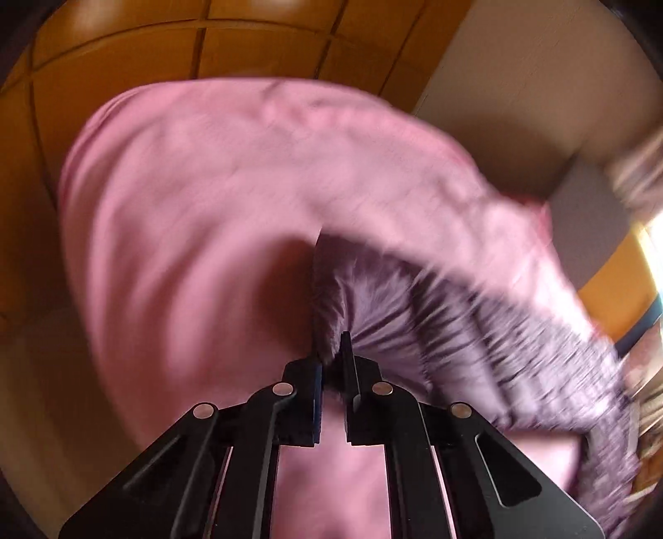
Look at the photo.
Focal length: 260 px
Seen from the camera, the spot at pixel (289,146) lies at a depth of 24.9 centimetres.
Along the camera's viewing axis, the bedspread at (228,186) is 18.6 centimetres out.
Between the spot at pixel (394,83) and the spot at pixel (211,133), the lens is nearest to the spot at pixel (211,133).
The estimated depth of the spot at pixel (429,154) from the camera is 37.3 centimetres.
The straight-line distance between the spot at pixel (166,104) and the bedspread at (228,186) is 19.7 centimetres.
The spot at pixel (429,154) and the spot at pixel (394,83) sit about 90.3 centimetres from each other.
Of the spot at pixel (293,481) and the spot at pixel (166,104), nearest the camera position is the spot at pixel (293,481).
